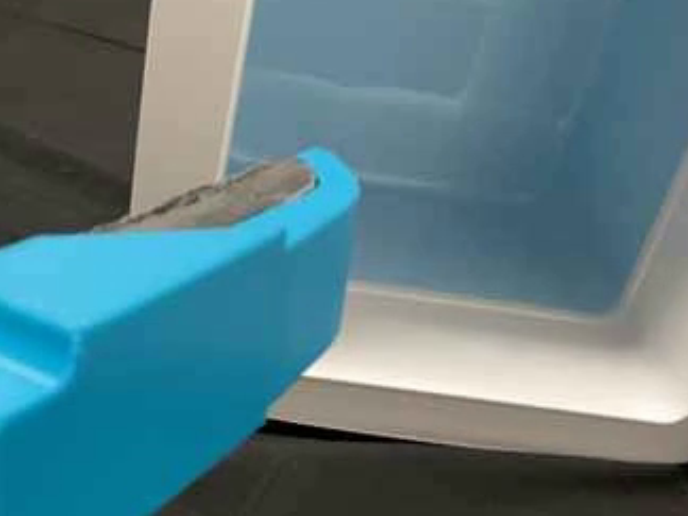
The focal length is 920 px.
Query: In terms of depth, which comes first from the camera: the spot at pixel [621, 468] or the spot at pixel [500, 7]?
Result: The spot at pixel [621, 468].
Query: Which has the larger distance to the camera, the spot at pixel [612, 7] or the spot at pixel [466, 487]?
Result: The spot at pixel [612, 7].
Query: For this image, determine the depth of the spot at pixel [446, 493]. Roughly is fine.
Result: 38 centimetres.
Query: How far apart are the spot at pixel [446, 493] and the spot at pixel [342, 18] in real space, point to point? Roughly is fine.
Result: 25 centimetres.
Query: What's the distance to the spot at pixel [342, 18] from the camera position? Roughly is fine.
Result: 49 centimetres.
